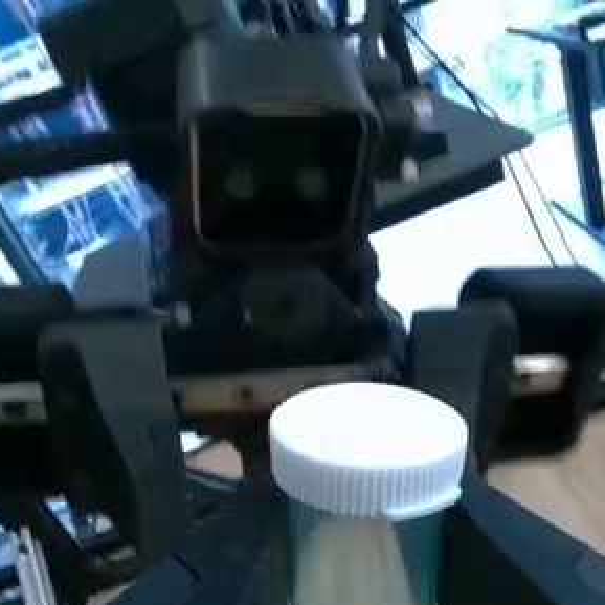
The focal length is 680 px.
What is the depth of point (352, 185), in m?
0.170
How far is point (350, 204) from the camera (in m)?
0.173
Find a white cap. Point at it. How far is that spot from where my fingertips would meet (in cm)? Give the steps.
Where the fingertips would meet: at (368, 495), depth ≈ 10.9 cm
White cap: at (367, 440), depth ≈ 9.2 cm
Ahead = object depth - fingertip depth = 9.2 - 10.9 = -1.7 cm
Right of the fingertips ≈ -0.2 cm
Down from the fingertips ≈ -1.0 cm
Total distance = sqrt(ahead^2 + right^2 + down^2) = sqrt((-1.7)^2 + (-0.2)^2 + (-1.0)^2) = 2.0 cm
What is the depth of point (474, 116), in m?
1.026
